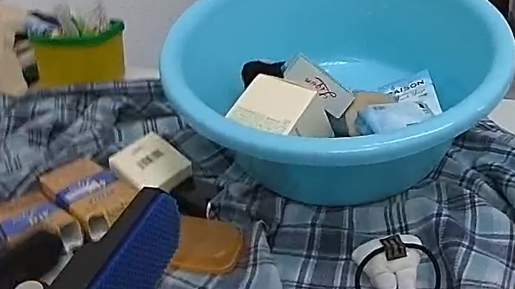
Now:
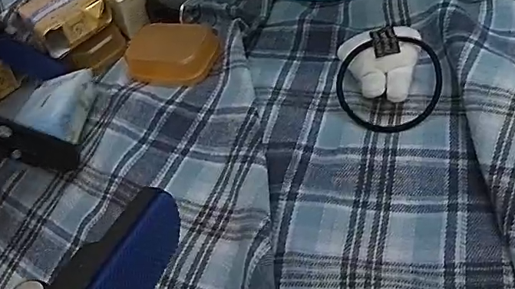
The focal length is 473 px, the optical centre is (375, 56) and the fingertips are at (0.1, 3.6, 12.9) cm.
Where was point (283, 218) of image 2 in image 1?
out of view
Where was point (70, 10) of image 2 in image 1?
[107, 198]
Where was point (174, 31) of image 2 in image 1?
[201, 226]
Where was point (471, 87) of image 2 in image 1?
[466, 282]
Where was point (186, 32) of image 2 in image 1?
[214, 229]
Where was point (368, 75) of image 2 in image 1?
[381, 275]
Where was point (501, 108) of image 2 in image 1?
out of view
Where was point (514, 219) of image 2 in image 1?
out of view
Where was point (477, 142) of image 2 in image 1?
out of view
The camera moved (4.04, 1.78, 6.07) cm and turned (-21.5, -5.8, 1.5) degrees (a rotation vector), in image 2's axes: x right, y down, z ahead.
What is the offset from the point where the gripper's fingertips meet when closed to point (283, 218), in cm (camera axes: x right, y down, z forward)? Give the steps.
Same point in image 1: out of view, so can't triangulate
Estimated depth ≈ 20.1 cm
Right of the camera ≈ -4.1 cm
Down from the camera ≈ 7.3 cm
Offset = (right, down, depth) − fingertips = (-4.1, 7.3, 20.1) − (0.1, 3.6, 12.9) = (-4.2, 3.7, 7.2) cm
Between the fingers? no
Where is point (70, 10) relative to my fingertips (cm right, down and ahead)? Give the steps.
Same point in image 1: (107, 198)
Lens distortion: too large to triangulate
Estimated depth ≈ 27.6 cm
Right of the camera ≈ -21.1 cm
Down from the camera ≈ -3.2 cm
Offset = (right, down, depth) − fingertips = (-21.1, -3.2, 27.6) − (0.1, 3.6, 12.9) = (-21.2, -6.8, 14.7) cm
Between the fingers? no
